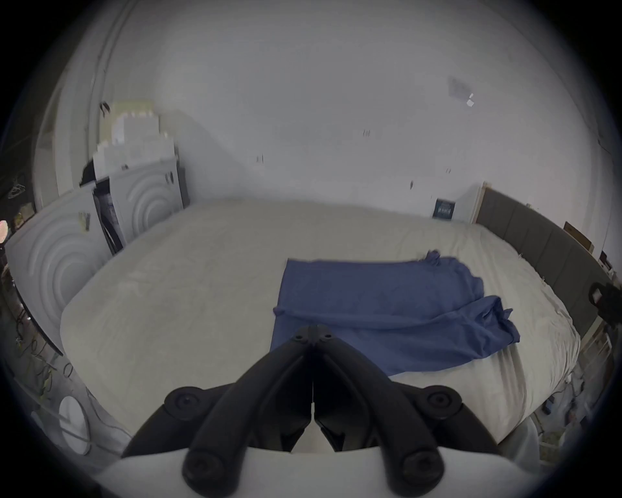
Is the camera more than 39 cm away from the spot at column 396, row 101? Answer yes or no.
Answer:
yes
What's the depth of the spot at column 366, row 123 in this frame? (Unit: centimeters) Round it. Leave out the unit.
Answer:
89
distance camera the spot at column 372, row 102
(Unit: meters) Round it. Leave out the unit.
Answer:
0.82
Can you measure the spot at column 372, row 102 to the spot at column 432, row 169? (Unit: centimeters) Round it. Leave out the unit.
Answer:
57
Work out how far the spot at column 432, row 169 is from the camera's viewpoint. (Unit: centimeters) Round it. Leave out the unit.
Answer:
97
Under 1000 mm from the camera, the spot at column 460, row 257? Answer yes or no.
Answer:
yes
